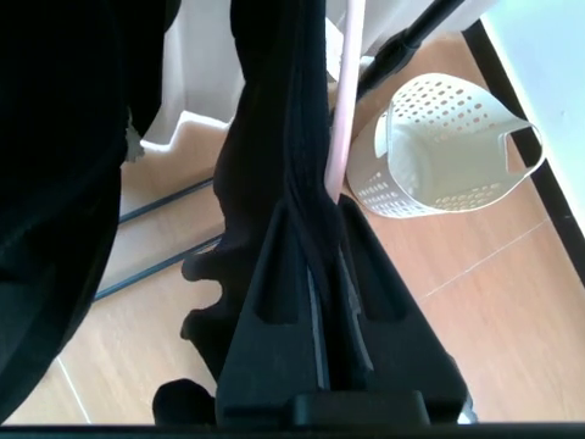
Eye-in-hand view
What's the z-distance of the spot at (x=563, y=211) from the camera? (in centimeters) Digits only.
148
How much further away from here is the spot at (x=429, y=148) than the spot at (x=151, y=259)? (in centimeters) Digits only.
23
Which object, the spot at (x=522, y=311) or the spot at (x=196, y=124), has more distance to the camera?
spot at (x=522, y=311)
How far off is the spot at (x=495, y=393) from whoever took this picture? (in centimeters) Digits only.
137
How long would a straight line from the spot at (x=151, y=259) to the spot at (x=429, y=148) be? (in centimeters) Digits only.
98
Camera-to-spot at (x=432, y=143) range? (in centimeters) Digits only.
135
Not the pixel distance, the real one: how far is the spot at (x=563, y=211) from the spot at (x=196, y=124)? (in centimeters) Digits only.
137
